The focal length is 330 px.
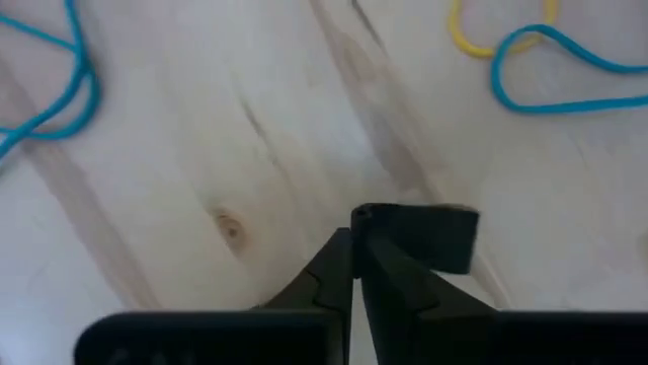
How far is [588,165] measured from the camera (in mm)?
132

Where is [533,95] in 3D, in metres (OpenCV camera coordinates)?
(0.084, -0.037, 0.132)

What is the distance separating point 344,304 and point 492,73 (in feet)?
0.38

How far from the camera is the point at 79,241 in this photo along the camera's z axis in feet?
0.42

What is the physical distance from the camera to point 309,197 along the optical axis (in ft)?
0.43

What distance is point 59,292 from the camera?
0.13m

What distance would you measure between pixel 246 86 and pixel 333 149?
0.04m

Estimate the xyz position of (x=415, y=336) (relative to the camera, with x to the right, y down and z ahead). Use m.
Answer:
(0.016, 0.026, 0.058)

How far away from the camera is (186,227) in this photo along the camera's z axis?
0.425ft

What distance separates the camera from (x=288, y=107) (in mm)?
131

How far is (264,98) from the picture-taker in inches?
5.15

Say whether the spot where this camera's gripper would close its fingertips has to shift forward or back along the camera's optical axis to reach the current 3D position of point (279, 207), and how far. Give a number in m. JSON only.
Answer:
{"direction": "forward", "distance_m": 0.021}

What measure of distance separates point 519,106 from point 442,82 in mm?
32

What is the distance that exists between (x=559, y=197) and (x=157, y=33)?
17.5cm

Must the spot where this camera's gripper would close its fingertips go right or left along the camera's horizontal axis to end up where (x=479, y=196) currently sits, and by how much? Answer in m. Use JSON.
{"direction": "right", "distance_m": 0.051}

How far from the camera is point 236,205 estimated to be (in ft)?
0.43

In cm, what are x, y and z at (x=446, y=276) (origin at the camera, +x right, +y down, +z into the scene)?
(4.7, 3.5, 12.8)

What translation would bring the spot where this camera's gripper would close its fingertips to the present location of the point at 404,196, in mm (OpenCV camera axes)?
(21, -15, 21)

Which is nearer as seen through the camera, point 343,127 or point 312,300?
point 312,300

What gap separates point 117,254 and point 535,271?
0.17m

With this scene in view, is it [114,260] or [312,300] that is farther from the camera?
[114,260]

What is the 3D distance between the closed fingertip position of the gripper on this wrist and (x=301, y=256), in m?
0.03

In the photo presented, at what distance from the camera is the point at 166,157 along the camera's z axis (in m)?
0.13

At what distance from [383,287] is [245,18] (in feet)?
0.38

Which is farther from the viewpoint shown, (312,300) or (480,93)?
(480,93)
